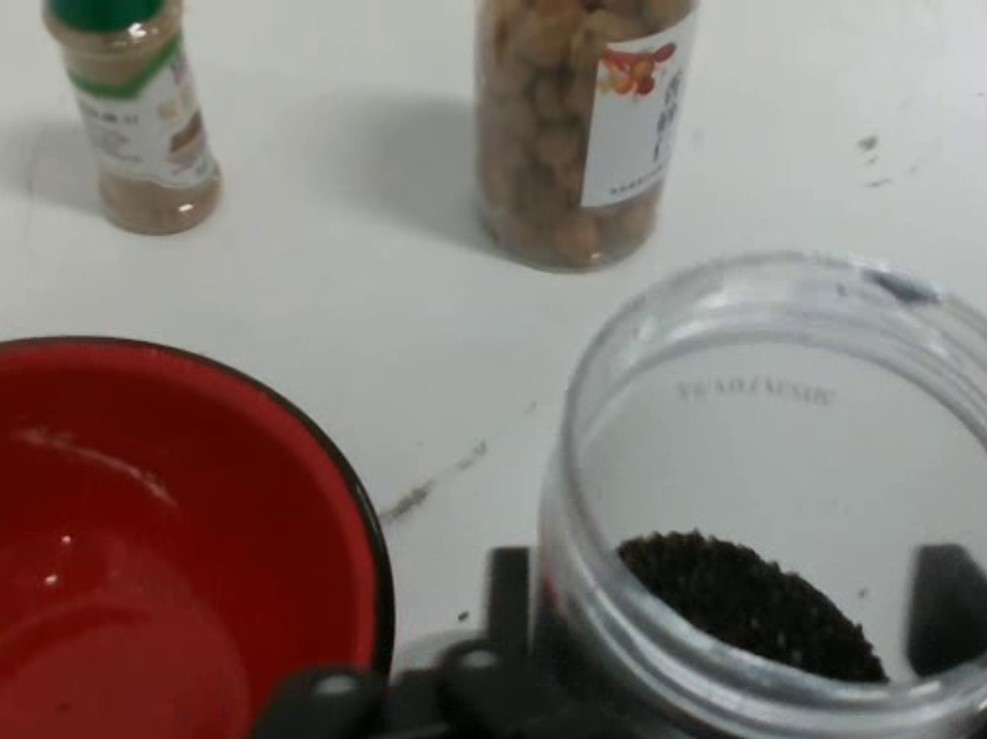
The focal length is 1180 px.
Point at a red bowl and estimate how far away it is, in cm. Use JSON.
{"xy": [149, 541], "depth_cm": 30.7}
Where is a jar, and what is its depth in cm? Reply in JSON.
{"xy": [582, 78], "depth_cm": 32.3}
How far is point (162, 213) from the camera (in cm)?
37.9
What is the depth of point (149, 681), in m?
0.30
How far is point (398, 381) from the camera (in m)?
0.36
